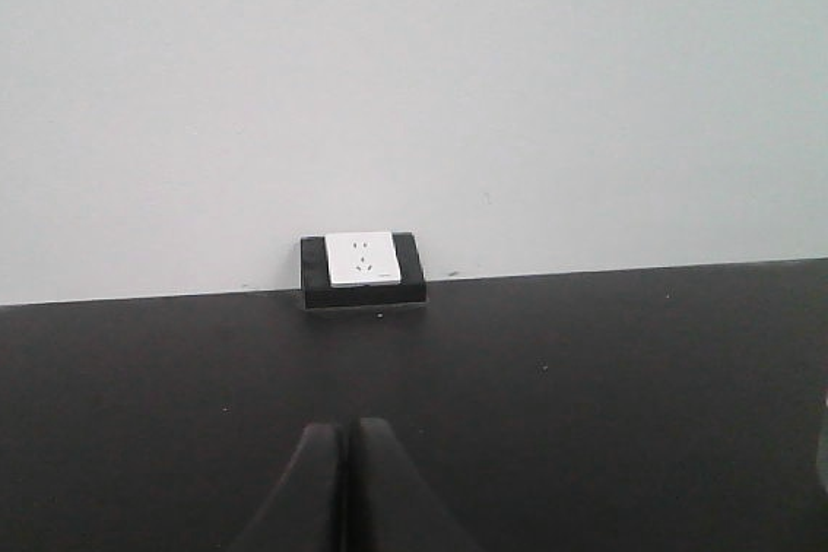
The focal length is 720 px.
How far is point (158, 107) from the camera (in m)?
0.856
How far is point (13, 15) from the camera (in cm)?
81.3
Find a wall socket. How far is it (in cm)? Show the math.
Pixel: (362, 256)
Edge pixels: (327, 261), (395, 257)
Size in the image = √((395 - 327)² + (261 - 257)²) = 68 px
Actual size ≈ 8.5 cm
Depth = focal length × actual size / size in the image = 720 × 8.5 / 68 = 90.0 cm
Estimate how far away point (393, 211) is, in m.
0.926
